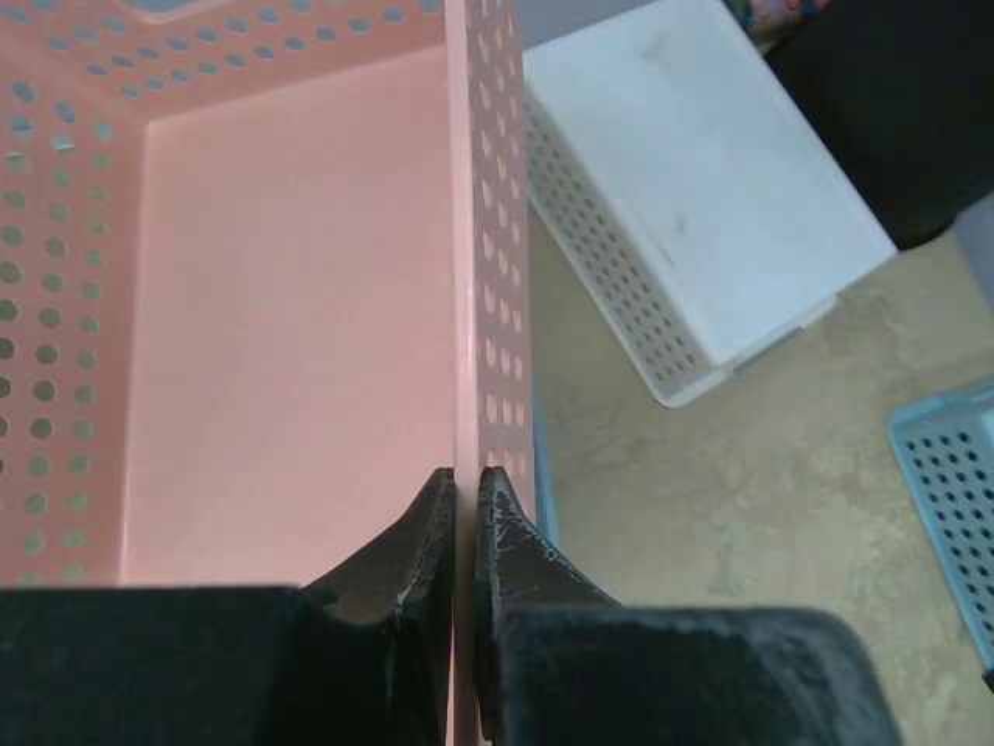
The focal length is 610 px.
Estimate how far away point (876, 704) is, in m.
0.030
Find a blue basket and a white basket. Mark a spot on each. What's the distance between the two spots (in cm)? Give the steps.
Blue basket: at (943, 434), depth ≈ 46.5 cm
White basket: at (712, 229), depth ≈ 42.6 cm
Offset in the image plane ≈ 24.5 cm
Depth offset = 46.5 − 42.6 = 3.9 cm
Straight-line distance = √(offset in the image plane² + depth offset²) = √(24.5² + 3.9²) = 24.8 cm
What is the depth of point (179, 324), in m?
0.270
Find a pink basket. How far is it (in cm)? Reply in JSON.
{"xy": [264, 263], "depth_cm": 25.9}
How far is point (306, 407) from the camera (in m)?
0.241
